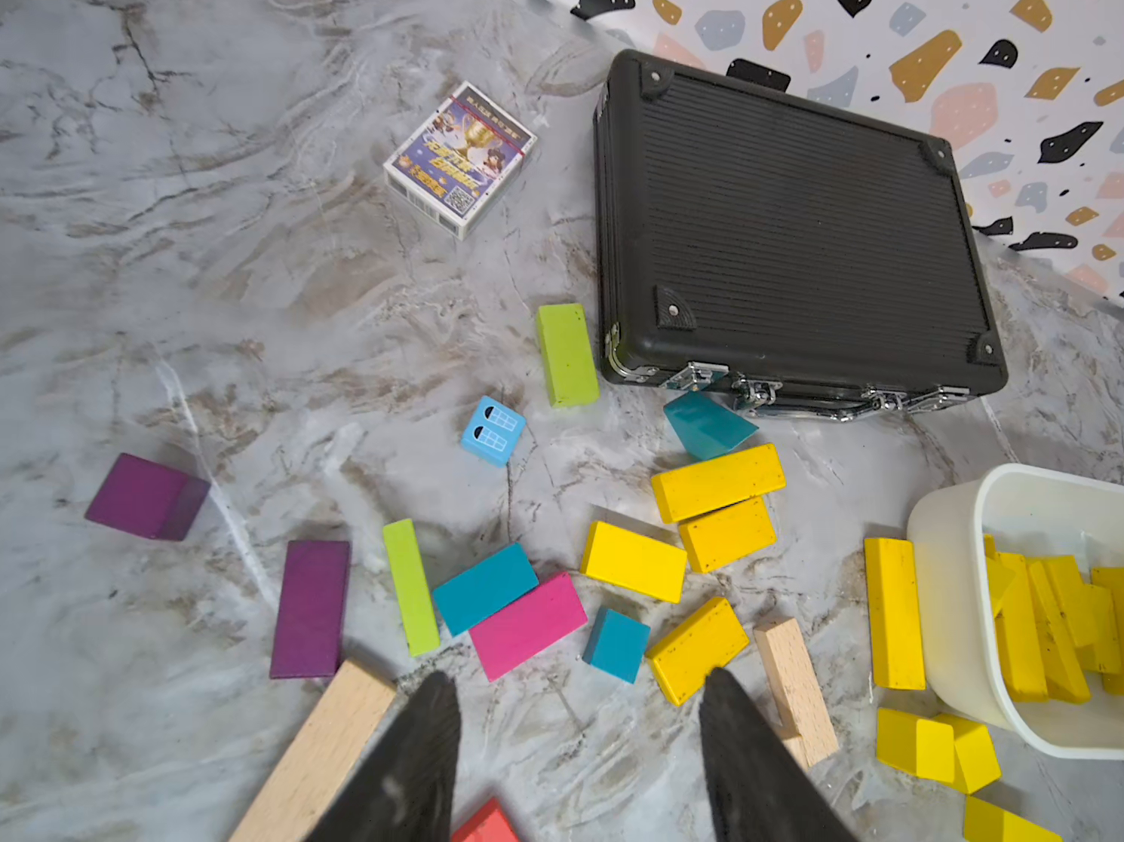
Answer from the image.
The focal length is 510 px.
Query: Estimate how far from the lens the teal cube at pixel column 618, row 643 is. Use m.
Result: approximately 0.285 m
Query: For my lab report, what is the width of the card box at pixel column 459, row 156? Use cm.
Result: approximately 6.1 cm
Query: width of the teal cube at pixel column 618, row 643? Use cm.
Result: approximately 3.2 cm
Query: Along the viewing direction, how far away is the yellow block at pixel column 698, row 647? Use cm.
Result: approximately 29.8 cm
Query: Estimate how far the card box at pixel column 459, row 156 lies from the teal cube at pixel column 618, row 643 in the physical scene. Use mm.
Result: approximately 297 mm
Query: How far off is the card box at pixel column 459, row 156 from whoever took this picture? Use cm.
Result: approximately 32.8 cm
